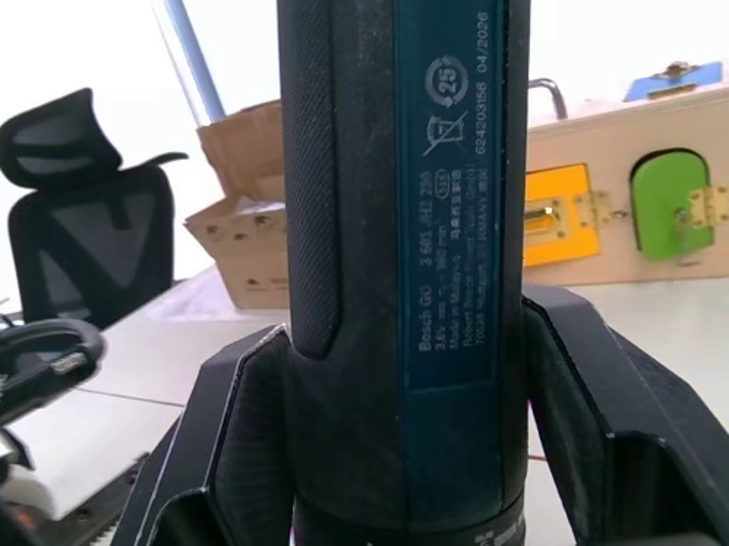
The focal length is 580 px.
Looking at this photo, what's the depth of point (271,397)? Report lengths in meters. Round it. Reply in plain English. In camera coordinates, point (271,397) has a depth of 0.08 meters.
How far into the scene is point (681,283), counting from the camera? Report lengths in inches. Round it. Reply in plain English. From the lens, point (681,283) is about 17 inches away.
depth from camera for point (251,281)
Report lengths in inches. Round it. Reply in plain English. From the lens, point (251,281) is about 24 inches away.
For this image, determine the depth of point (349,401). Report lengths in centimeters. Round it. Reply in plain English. The depth of point (349,401) is 8 centimeters.
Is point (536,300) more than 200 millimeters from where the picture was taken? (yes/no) no
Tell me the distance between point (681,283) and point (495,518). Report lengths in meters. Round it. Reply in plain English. A string stretched from point (681,283) to point (495,518) would measure 0.40 meters.
